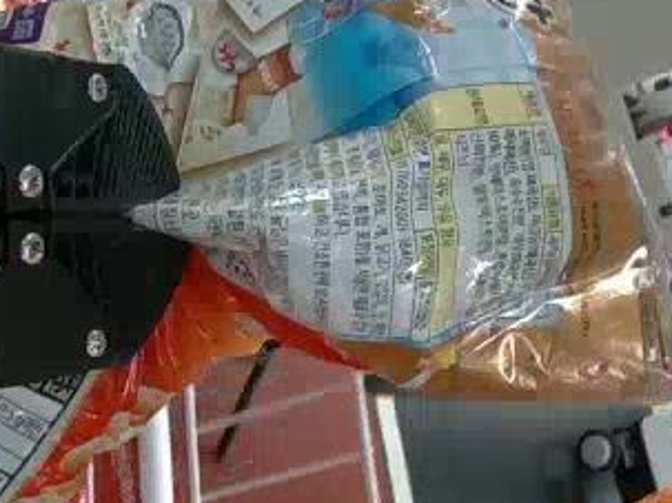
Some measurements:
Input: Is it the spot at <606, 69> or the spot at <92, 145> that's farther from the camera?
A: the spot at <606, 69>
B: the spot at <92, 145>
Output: A
